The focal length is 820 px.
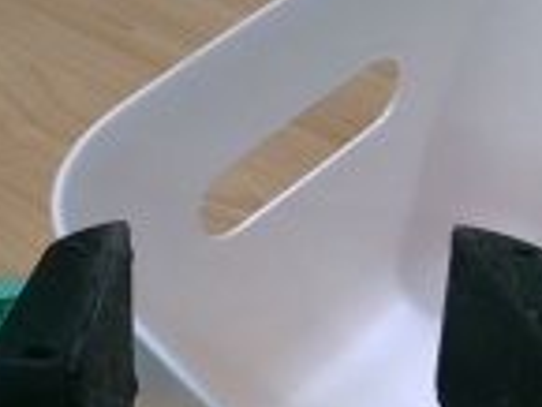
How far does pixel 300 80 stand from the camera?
232 mm

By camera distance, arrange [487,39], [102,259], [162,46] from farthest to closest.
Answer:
1. [162,46]
2. [487,39]
3. [102,259]

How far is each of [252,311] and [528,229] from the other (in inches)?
4.69

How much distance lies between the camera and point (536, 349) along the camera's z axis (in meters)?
0.08

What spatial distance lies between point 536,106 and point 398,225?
64mm

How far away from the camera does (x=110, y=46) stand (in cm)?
48.0

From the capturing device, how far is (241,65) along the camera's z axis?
21.3 centimetres

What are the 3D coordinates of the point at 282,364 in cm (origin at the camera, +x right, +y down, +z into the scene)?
(0.4, 5.7, 28.4)

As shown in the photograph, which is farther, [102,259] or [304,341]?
[304,341]

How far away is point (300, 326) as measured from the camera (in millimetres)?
285

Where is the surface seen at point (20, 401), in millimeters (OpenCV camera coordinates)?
(-23, 18, 71)

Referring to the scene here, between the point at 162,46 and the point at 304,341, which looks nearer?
the point at 304,341

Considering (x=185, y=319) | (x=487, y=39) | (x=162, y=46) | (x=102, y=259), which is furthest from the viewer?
(x=162, y=46)

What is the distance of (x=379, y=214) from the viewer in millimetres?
295

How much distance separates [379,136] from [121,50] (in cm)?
24.7

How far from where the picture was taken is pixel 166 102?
0.657 ft

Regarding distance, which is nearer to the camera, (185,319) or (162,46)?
(185,319)

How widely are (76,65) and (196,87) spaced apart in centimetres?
28.8

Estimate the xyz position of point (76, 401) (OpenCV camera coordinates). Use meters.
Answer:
(-0.018, 0.018, 0.072)

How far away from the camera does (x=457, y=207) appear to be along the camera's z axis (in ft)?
1.03

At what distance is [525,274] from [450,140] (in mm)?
211

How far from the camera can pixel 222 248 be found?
9.39 inches

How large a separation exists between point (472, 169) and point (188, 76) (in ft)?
0.46
